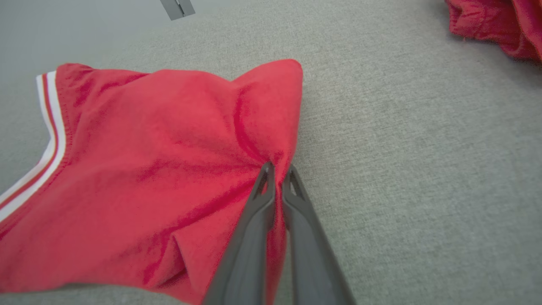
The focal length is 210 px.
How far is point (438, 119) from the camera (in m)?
0.130
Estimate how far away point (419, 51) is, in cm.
16.5
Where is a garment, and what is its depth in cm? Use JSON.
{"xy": [148, 161], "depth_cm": 12.2}
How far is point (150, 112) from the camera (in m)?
0.126
